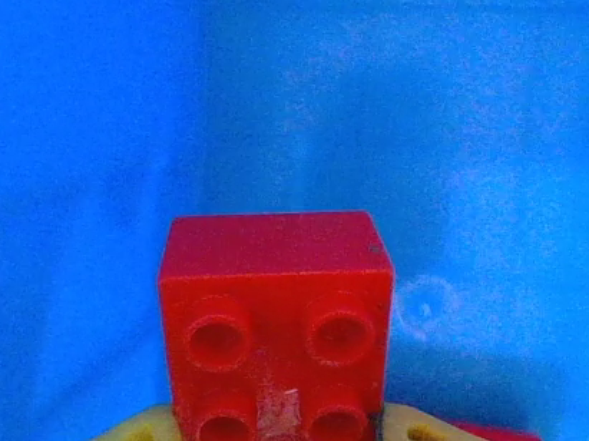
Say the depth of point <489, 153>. Approximately 142 mm.
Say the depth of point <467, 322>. Approximately 151 mm.
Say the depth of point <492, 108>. Approximately 140 mm.
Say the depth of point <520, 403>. Approximately 153 mm.
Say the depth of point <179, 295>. Approximately 72 mm.
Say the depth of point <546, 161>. Approximately 141 mm.
